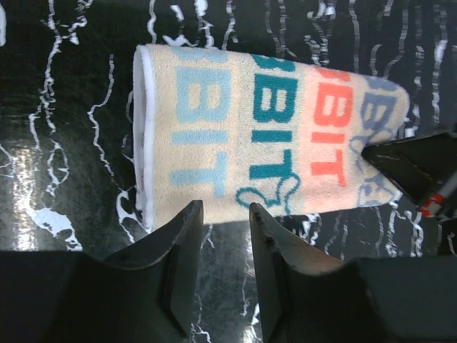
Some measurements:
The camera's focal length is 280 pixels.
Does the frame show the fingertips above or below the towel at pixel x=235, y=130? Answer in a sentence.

In the frame, the fingertips are below the towel at pixel x=235, y=130.

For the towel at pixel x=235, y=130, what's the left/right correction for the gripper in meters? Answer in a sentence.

The lateral offset of the towel at pixel x=235, y=130 from the gripper fingertips is 0.006m to the right.

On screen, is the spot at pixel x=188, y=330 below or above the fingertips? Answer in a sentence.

In the picture, the spot at pixel x=188, y=330 is below the fingertips.

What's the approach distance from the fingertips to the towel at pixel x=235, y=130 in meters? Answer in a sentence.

The gripper's remaining advance to be level with the towel at pixel x=235, y=130 is 0.065m.

